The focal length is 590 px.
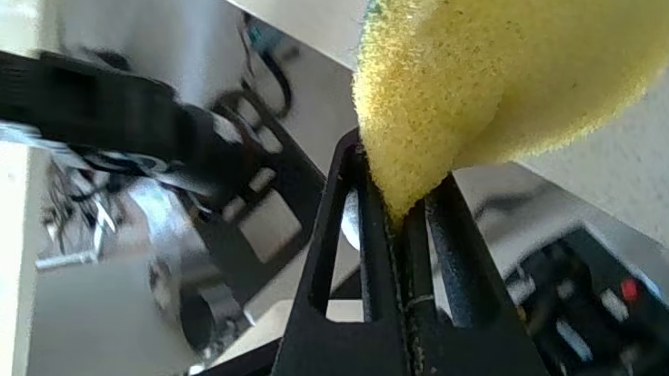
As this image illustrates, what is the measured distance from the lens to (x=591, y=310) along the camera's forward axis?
3.390ft

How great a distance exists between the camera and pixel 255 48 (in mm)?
1897

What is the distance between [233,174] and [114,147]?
0.488 ft

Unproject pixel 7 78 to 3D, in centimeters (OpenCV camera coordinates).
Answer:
(-24.4, -8.2, 43.1)

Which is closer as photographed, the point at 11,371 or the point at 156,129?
the point at 156,129

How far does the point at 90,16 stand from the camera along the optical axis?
2749 millimetres

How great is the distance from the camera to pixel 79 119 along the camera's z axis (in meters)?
0.47

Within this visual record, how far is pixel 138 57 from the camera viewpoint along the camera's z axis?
2457 millimetres

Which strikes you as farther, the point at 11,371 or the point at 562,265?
the point at 11,371

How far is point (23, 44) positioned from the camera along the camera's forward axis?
112.7 centimetres

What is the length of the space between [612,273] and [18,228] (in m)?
1.17

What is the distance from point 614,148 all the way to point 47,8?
1.03 meters

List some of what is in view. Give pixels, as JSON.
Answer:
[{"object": "sponge", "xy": [528, 6]}]

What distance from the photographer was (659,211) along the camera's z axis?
0.36 m

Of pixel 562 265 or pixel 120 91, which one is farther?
pixel 562 265

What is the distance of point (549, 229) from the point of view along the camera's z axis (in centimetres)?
104.7

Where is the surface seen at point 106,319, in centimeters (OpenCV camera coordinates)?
(-70.2, 40.3, 180.8)

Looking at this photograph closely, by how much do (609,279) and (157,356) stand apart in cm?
136.6
